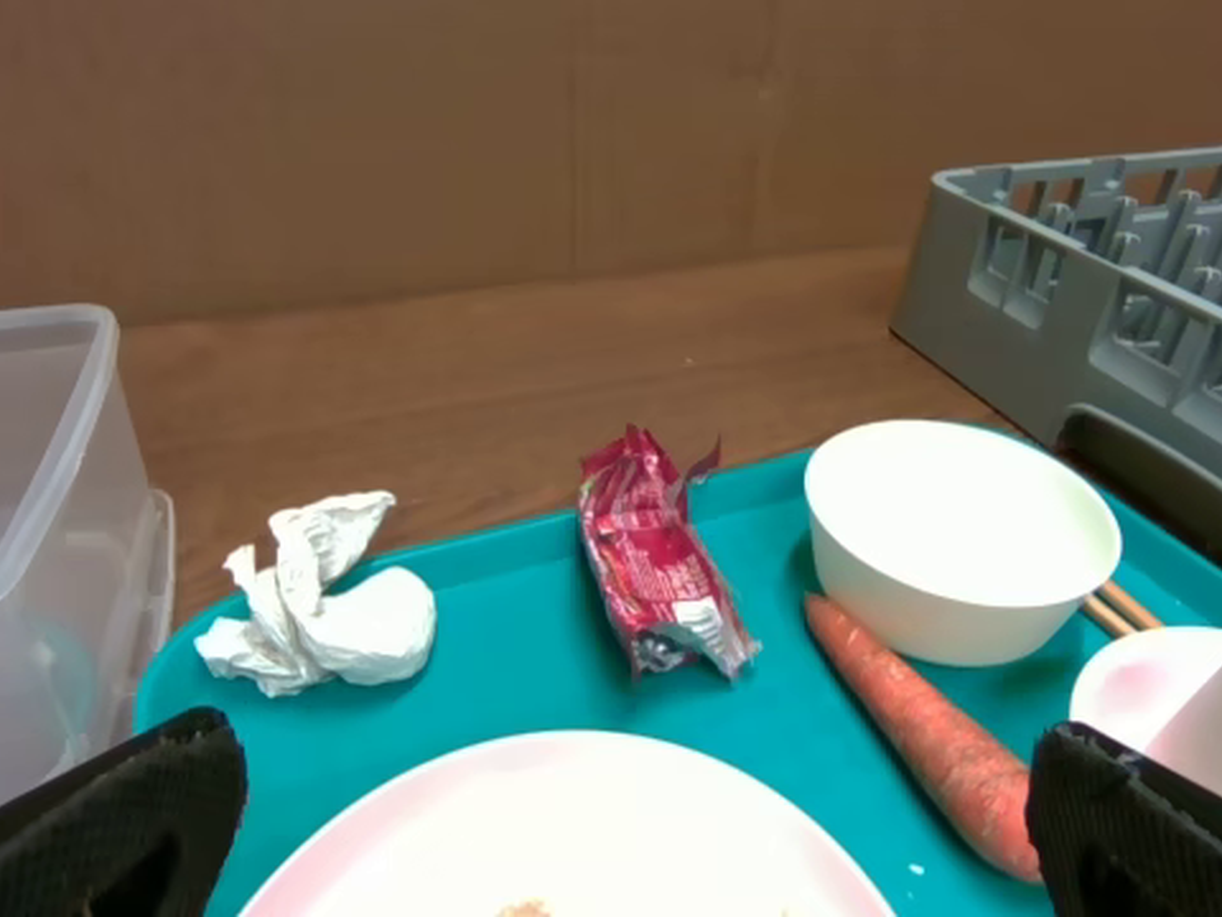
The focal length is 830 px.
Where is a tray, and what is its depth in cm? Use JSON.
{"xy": [525, 673], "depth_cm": 31.1}
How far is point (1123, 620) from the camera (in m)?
0.339
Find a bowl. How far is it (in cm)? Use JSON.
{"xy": [968, 538], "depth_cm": 35.4}
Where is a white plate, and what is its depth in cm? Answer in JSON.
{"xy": [594, 824], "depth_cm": 25.0}
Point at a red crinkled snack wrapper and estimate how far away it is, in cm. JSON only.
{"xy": [622, 508], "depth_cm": 36.3}
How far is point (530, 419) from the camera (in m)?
0.467
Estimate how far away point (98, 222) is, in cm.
51.6
